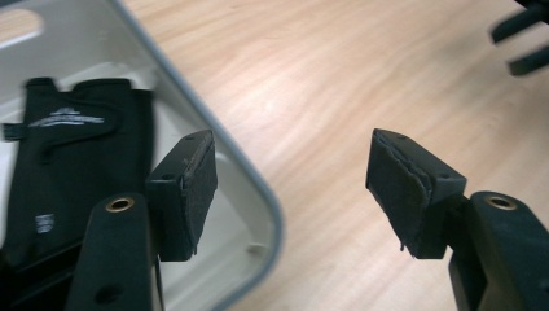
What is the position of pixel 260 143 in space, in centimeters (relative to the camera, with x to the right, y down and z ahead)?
(-1.3, -1.2, 27.2)

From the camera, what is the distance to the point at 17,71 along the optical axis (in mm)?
244

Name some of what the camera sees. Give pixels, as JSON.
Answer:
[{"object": "bin", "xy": [259, 195]}]

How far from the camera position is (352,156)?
279mm

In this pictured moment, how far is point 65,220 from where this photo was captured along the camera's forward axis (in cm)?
19.5

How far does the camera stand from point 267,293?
0.22m

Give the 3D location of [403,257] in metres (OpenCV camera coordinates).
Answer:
(0.112, 0.088, 0.244)

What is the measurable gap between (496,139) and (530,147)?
0.130 ft

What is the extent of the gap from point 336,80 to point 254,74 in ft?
0.30

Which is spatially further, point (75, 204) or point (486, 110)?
point (486, 110)

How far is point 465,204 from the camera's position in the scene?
0.07 m

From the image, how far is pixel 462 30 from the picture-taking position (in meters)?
0.39

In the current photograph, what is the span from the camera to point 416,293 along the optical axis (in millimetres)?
233

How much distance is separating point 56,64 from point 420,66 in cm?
39.4

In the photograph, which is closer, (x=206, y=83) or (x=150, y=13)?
(x=206, y=83)

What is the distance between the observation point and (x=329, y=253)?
0.24 metres

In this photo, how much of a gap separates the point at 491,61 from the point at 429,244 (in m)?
0.41
